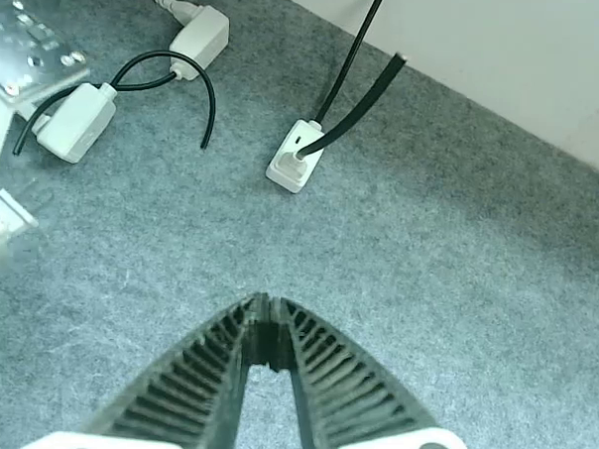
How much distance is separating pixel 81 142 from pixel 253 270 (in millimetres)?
144

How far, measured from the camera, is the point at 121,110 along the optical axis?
336 mm

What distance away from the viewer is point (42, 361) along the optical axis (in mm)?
278

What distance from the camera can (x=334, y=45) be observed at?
15.57 inches

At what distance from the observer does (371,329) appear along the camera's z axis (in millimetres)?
336

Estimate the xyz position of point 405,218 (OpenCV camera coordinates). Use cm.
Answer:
(8.7, -0.5, 36.7)

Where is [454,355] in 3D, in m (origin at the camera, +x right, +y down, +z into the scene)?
(0.120, 0.101, 0.346)

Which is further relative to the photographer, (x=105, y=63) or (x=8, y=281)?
(x=105, y=63)

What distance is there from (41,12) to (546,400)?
1.624 ft

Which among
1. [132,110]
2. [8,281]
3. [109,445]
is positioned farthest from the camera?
[132,110]

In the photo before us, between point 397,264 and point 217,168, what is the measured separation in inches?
6.26

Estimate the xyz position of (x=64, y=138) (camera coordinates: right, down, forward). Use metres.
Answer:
(-0.151, -0.056, 0.291)

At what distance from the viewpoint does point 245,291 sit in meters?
0.322

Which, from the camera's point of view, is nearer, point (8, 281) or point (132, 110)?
point (8, 281)

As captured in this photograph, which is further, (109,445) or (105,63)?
(105,63)

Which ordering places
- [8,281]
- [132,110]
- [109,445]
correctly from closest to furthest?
1. [109,445]
2. [8,281]
3. [132,110]

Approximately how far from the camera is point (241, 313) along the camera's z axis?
0.402ft

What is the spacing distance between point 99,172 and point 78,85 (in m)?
0.062

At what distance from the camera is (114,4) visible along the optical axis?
359 millimetres

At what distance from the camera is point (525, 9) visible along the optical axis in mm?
304

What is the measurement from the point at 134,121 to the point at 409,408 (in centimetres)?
30.8

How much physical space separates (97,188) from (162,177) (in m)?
0.044

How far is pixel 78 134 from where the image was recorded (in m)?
0.294
